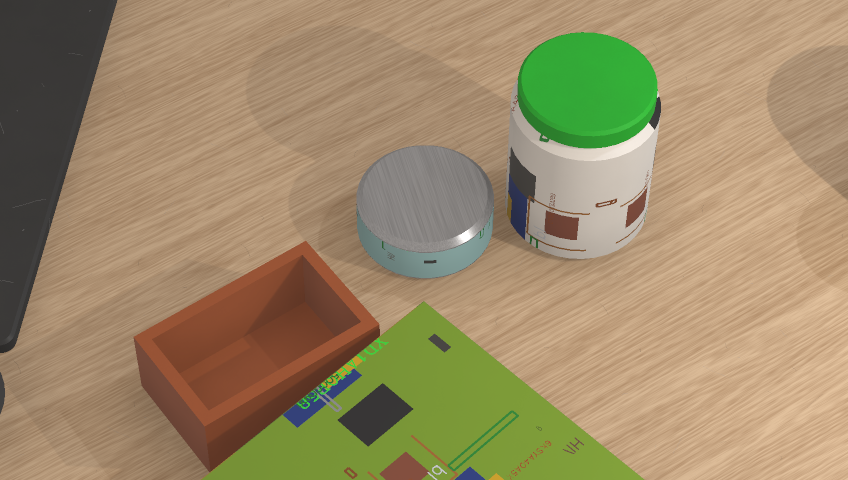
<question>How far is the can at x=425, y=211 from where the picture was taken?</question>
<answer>approximately 1.34 metres</answer>
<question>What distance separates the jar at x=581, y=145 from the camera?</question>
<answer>approximately 1.27 metres</answer>
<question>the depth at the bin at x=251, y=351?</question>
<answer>approximately 1.31 metres</answer>
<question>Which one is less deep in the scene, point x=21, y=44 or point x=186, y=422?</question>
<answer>point x=186, y=422</answer>
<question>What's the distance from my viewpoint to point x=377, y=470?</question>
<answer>approximately 1.20 metres</answer>
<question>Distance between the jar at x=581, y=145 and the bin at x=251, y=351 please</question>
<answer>approximately 0.23 metres</answer>
